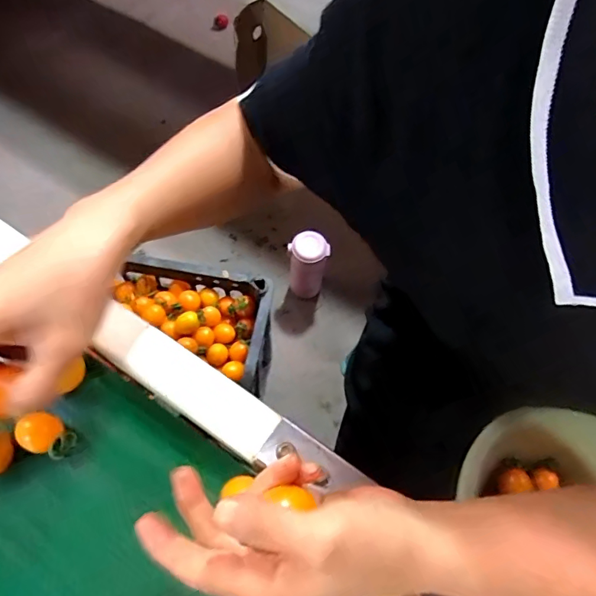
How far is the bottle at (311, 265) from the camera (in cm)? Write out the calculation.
Opposite edges: (307, 230), (311, 298)
Physical span ≈ 13.2 cm
Span in the image = sqrt((311 - 307)^2 + (298 - 230)^2) = 68 px
Focal length ≈ 450 px
Distance = focal length * physical span / span in the image = 450 * 13.2 / 68 = 87.4 cm
